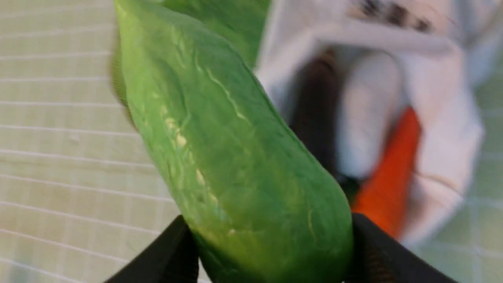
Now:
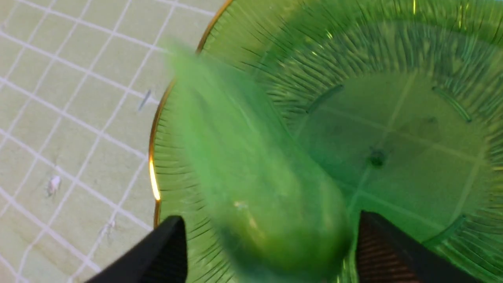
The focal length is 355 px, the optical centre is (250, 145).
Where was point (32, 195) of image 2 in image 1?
[46, 139]
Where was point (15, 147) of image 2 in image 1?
[28, 124]
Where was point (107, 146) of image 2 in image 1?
[75, 102]
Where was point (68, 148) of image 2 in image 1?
[56, 111]
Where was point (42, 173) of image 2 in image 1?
[47, 127]
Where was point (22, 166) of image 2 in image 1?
[36, 130]
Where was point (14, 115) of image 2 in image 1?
[22, 111]
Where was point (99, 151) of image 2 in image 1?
[72, 105]
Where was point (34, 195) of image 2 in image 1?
[47, 138]
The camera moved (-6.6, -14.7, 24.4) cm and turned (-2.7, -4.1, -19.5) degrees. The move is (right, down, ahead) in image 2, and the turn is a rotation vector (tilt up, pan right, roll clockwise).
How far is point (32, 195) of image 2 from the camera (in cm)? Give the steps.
Same point in image 1: (46, 139)
Lens distortion: small
With the camera's turn undone = (46, 139) rotated by (2.7, 4.1, 19.5) degrees = (93, 61)
Parallax in y = 61 - 195 = -134 px
Pixels from centre = 61 - 145 = -84 px
Depth = (focal length * move down - pixels from centre * move ahead) / parallax = (355 * (-14.7) - (-84) * 24.4) / (-134) = (-5218.5 - (-2049.6)) / (-134) = -3168.9 / (-134) = 23.6 cm
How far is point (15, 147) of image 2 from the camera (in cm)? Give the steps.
Same point in image 1: (28, 124)
Lens distortion: small
With the camera's turn undone = (28, 124) rotated by (2.7, 4.1, 19.5) degrees = (81, 42)
Parallax in y = 42 - 147 = -105 px
Pixels from centre = 42 - 145 = -103 px
Depth = (focal length * move down - pixels from centre * move ahead) / parallax = (355 * (-14.7) - (-103) * 24.4) / (-105) = (-5218.5 - (-2513.2)) / (-105) = -2705.3 / (-105) = 25.8 cm
